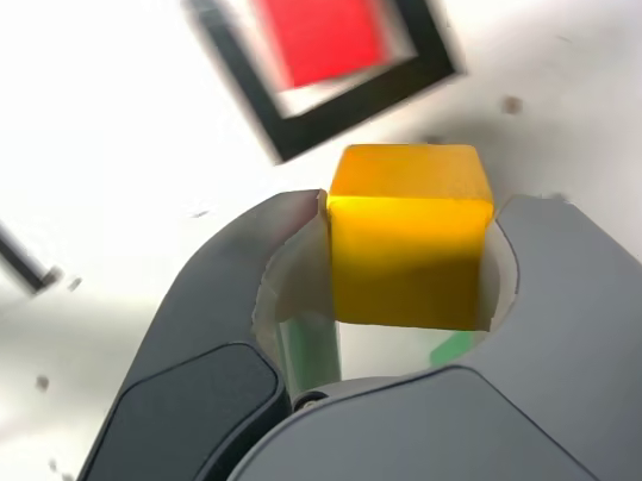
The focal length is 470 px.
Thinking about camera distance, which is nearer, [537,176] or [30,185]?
[537,176]

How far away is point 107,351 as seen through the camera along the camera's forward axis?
0.316 m

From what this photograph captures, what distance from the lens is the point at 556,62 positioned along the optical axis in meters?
0.197

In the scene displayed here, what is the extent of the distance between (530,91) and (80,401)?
1.179ft

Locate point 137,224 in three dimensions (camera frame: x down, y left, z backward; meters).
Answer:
(-0.009, 0.103, -0.263)

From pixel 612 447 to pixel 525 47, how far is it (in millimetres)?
186

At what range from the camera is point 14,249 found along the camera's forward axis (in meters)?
0.282

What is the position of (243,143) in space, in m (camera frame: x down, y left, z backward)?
(-0.048, 0.038, -0.232)

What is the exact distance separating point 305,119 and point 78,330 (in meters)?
0.213

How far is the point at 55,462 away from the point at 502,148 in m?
0.421

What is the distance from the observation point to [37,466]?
39.5 cm

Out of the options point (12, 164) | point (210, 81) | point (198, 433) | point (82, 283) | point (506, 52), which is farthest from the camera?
point (82, 283)

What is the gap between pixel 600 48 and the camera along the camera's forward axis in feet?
0.630

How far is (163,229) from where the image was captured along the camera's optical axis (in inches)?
10.32

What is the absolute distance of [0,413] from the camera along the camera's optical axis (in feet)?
1.197

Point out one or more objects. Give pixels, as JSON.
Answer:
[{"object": "yellow cube", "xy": [409, 231]}]

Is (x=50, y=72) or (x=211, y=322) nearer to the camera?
(x=211, y=322)

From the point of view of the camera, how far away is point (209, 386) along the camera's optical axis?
0.070 metres
